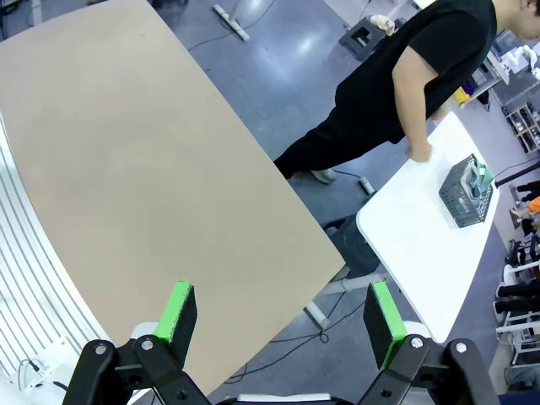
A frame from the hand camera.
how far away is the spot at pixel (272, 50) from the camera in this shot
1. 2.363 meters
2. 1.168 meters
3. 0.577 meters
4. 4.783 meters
1

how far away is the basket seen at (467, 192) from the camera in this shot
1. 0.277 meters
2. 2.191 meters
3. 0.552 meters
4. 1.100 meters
4

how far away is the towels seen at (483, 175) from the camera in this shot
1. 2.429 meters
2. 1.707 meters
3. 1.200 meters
3

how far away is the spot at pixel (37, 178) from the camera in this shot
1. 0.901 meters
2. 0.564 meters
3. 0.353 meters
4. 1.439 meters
2

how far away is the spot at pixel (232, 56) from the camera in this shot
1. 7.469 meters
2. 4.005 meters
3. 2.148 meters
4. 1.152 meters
3

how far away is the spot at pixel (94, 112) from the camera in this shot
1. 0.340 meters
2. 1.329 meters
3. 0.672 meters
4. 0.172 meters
3

